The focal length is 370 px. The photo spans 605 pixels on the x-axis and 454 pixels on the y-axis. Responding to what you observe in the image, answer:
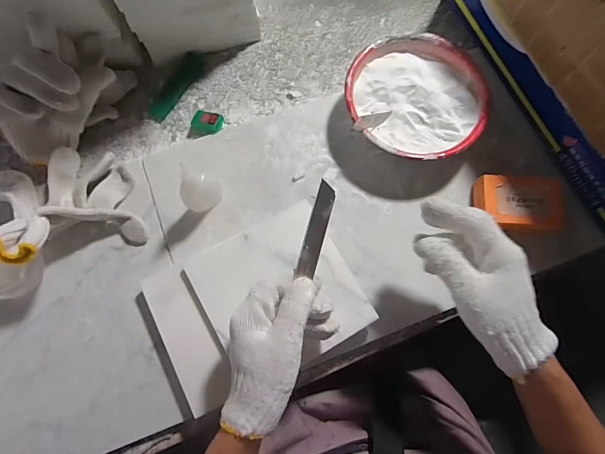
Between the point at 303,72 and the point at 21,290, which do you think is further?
the point at 303,72

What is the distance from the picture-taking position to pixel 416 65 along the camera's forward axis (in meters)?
0.459

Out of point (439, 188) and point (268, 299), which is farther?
point (439, 188)

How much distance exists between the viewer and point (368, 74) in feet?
1.492

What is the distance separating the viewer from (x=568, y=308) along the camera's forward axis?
1.128 m

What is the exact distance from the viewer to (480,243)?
0.299 m

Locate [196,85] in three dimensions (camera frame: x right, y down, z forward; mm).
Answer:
(-143, -191, 505)

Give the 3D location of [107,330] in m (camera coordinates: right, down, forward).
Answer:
(-0.212, 0.114, 0.409)

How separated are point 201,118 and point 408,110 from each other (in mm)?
259

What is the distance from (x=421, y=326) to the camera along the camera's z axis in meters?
0.416

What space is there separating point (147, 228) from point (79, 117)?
154 millimetres

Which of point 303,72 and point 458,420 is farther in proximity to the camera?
point 303,72

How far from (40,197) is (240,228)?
0.235 metres

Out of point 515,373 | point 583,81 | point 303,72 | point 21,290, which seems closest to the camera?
point 515,373

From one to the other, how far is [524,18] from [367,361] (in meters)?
0.437

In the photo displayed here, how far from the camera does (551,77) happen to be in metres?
0.403

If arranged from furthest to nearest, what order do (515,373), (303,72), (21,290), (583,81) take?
1. (303,72)
2. (21,290)
3. (583,81)
4. (515,373)

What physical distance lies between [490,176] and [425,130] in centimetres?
9.3

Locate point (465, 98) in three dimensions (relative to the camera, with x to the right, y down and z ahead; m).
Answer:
(0.196, -0.154, 0.438)

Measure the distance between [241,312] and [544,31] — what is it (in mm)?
431

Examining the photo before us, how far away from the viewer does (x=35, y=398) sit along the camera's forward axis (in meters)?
0.392

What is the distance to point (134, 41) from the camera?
1.607 feet

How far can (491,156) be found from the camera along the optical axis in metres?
0.457
